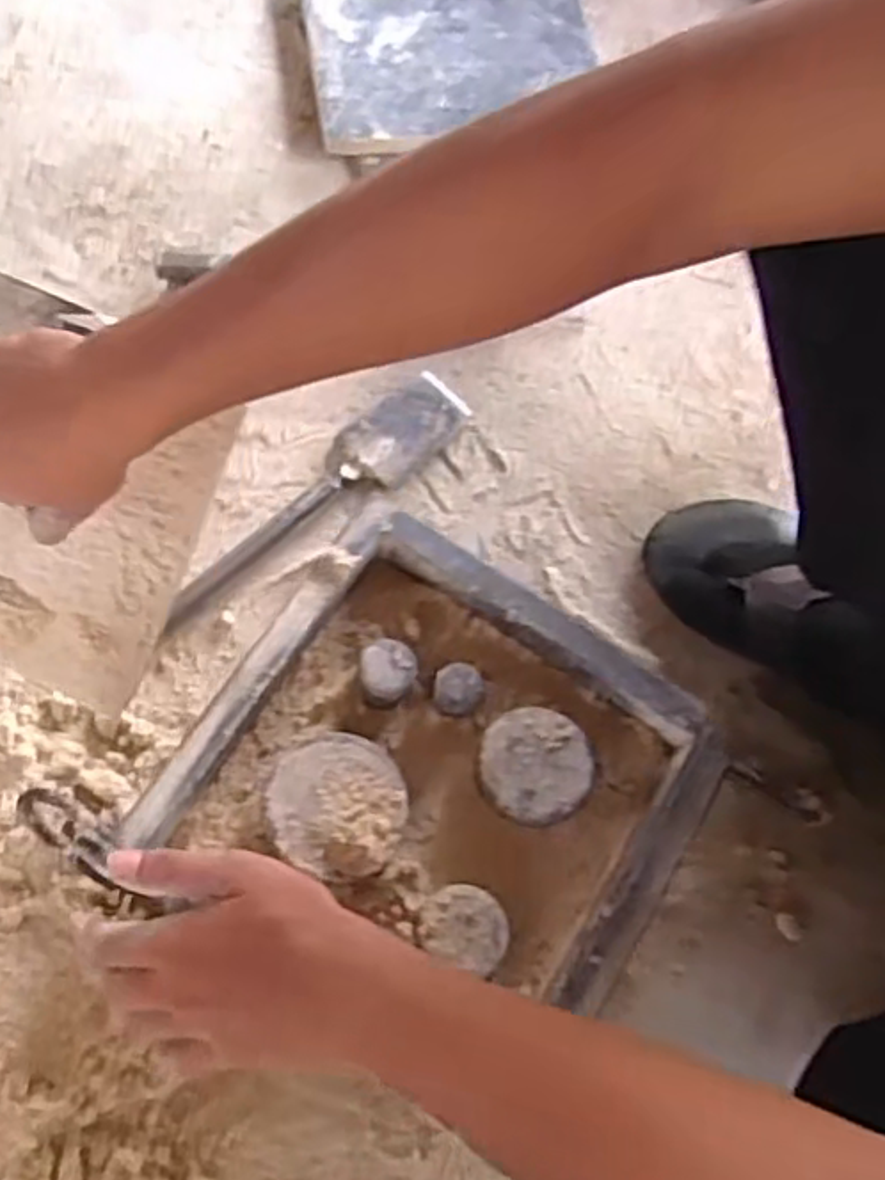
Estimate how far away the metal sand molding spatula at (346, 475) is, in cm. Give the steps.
Endpoints: (162, 637), (452, 392)
Actual size ≈ 26.8 cm
Size in pixels = √((452 - 162)² + (637 - 392)²) = 380 px
Focal length ≈ 1040 px
Distance from the camera = focal length × actual size / size in pixels = 1040 × 26.8 / 380 = 73.3 cm
